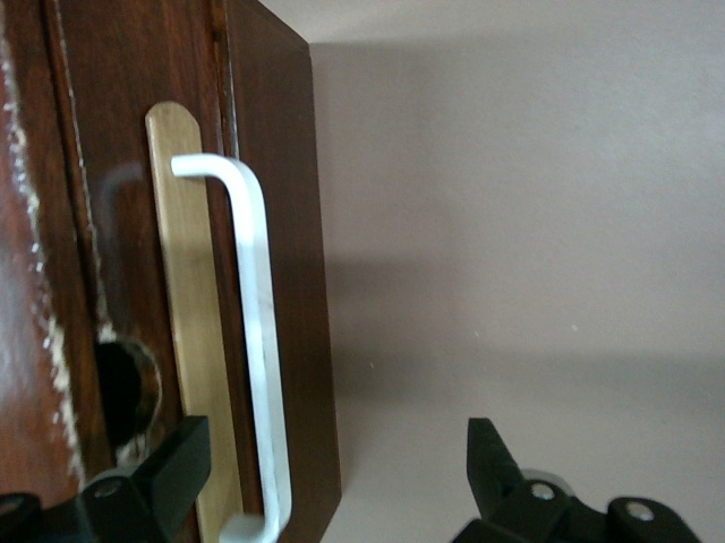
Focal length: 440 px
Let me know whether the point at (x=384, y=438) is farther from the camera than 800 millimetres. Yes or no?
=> No
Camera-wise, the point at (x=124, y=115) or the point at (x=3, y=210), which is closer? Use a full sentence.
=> Of the point at (x=124, y=115) and the point at (x=3, y=210), the camera is closer to the point at (x=3, y=210).
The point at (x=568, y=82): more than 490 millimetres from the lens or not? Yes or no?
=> No
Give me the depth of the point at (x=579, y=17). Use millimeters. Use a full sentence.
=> The point at (x=579, y=17) sits 255 millimetres from the camera.
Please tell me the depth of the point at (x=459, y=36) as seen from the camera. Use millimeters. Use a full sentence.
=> The depth of the point at (x=459, y=36) is 275 millimetres.
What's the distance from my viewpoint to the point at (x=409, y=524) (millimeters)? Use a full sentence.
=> The point at (x=409, y=524) sits 340 millimetres from the camera.
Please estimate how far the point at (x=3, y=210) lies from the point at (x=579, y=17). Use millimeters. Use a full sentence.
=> The direct distance between the point at (x=3, y=210) and the point at (x=579, y=17) works out to 295 millimetres.
